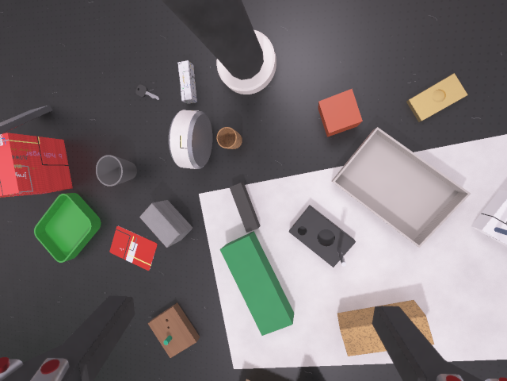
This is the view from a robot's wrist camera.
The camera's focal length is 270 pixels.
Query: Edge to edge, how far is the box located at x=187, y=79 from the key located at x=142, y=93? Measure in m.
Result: 0.05
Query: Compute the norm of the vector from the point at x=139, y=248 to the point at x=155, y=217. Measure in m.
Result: 0.10
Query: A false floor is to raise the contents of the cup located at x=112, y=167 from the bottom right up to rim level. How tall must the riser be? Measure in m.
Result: 0.04
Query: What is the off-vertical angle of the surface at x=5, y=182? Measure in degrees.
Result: 90
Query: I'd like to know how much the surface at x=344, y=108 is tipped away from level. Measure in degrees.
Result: 0
